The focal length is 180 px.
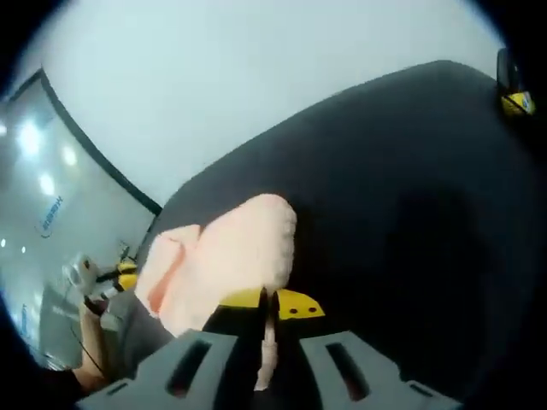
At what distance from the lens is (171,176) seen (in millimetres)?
691

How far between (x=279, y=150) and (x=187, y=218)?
0.283m

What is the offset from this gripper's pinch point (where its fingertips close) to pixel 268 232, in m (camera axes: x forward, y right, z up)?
(0.013, -0.015, 0.033)

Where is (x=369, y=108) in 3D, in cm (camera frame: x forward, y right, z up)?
(22.7, 15.4, 15.2)

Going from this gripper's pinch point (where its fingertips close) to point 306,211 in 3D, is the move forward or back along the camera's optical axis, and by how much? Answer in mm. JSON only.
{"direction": "forward", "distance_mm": 56}

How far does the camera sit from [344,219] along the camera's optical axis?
0.484 ft

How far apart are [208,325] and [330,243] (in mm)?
113

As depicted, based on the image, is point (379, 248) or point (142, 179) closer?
point (379, 248)

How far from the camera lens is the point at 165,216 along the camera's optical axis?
0.619 m

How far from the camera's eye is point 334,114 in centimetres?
28.2

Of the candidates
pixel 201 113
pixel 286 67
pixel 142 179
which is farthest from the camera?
pixel 142 179

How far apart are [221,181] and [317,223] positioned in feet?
1.000

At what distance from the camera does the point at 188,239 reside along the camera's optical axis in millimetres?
257

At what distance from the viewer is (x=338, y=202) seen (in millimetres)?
164

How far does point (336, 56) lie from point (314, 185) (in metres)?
0.331

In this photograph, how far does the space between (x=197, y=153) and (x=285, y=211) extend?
53.6cm

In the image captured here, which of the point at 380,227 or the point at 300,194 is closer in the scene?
the point at 380,227

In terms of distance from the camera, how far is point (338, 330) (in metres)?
0.061

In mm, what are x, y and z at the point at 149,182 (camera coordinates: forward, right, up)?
(755, -632, 112)

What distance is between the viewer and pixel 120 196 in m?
0.743

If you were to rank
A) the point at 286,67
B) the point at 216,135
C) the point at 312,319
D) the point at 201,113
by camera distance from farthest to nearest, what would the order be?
the point at 216,135
the point at 201,113
the point at 286,67
the point at 312,319

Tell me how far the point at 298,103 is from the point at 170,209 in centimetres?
59.1

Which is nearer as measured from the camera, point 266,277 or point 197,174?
point 266,277

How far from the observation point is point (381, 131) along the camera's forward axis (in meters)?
0.181

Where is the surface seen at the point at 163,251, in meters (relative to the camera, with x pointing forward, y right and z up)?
(0.263, -0.190, -0.082)

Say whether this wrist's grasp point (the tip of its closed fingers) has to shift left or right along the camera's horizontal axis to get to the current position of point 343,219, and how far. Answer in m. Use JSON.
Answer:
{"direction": "right", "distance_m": 0.050}

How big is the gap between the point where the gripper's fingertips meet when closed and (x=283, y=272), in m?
0.011
